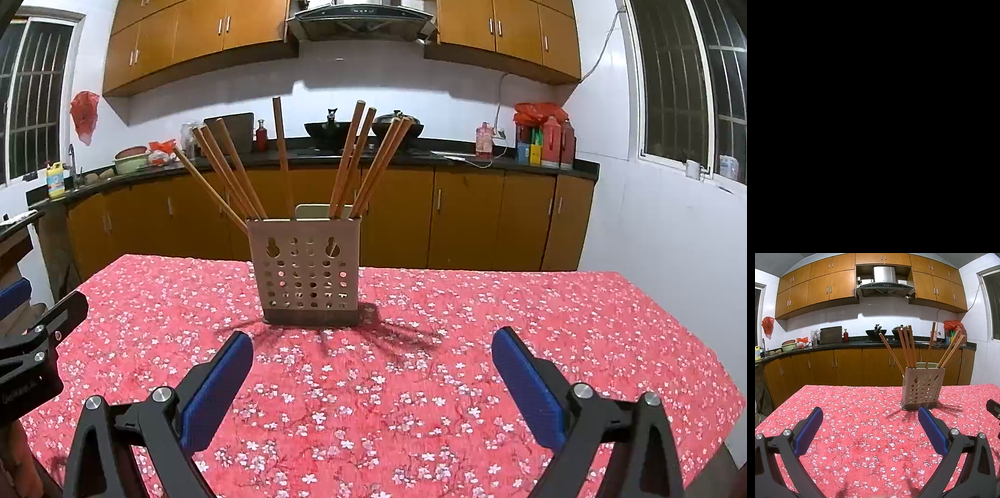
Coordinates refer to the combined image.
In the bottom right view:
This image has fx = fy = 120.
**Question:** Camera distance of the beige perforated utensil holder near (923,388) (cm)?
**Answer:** Somewhere near 33.1 cm.

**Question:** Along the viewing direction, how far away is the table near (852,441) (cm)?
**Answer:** Roughly 23.4 cm from the viewpoint.

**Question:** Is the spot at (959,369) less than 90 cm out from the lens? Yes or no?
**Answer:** No.

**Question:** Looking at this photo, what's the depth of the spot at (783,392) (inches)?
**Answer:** Estimated at 47.2 in.

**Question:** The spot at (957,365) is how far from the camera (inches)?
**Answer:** 59.7 in from the camera.

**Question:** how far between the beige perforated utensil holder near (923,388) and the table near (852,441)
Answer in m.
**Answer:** Close to 0.247 m.

